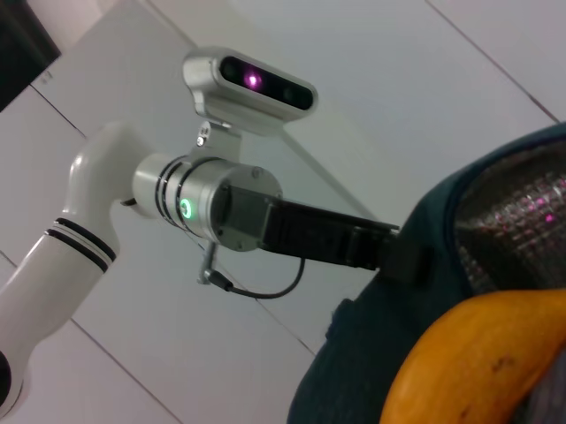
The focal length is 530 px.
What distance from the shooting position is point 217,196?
31.7 cm

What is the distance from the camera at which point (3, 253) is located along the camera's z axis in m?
1.356

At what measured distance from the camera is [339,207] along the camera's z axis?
1425mm

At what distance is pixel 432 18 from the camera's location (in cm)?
65.0

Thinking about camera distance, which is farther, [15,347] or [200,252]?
[200,252]

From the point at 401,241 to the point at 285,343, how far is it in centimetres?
120.8

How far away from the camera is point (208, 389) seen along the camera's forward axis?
1388 millimetres

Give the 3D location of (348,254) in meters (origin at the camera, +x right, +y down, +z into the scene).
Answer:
(0.028, 0.020, 0.254)

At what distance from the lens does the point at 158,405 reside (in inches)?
54.17

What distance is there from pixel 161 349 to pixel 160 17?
0.857m

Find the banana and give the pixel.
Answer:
[478,361]

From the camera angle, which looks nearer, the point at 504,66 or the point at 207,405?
the point at 504,66

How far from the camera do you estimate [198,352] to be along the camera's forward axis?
54.58 inches

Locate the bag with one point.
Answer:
(371,371)

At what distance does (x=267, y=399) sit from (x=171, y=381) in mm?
253

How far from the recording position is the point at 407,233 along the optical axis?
240 mm

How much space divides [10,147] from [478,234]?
1.393 metres

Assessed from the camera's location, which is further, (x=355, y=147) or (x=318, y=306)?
(x=318, y=306)

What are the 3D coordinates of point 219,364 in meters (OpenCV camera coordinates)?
(-0.178, 0.390, 1.390)
